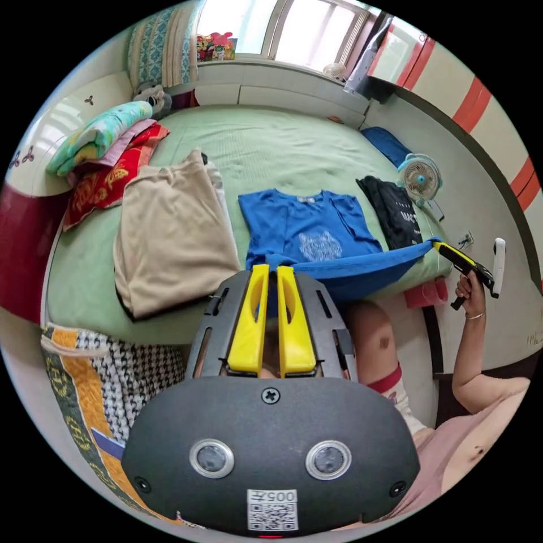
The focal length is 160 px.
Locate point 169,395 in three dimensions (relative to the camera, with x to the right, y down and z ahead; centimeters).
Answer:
(-4.0, 4.5, 4.3)

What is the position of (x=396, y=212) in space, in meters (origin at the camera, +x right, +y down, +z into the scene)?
(0.534, -0.273, 0.524)

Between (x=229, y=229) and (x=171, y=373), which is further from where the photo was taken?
(x=171, y=373)

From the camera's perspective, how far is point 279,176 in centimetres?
53.4

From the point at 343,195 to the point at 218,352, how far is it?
0.69m

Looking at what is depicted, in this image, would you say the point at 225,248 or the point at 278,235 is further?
the point at 278,235

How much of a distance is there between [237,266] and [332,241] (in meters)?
0.31

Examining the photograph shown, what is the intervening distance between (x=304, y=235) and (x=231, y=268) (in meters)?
0.24

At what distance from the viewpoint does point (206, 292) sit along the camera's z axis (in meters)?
0.32

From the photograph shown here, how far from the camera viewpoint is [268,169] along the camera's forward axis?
54.2 cm

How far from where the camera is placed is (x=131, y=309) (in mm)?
232

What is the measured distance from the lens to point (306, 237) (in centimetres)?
46.1

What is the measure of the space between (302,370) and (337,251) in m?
0.46

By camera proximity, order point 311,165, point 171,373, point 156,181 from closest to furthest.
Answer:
point 156,181 < point 171,373 < point 311,165

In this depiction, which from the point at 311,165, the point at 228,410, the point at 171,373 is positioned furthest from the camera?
the point at 311,165

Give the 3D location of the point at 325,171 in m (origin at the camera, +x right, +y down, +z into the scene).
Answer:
(0.243, -0.482, 0.611)

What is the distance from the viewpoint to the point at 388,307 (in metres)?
1.04

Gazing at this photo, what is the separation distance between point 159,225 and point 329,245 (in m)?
0.46

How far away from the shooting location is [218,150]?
1.809 ft

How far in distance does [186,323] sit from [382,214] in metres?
0.79

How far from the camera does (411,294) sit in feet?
3.29

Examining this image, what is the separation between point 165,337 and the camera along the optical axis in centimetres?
33.7

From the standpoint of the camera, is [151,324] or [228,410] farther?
[151,324]
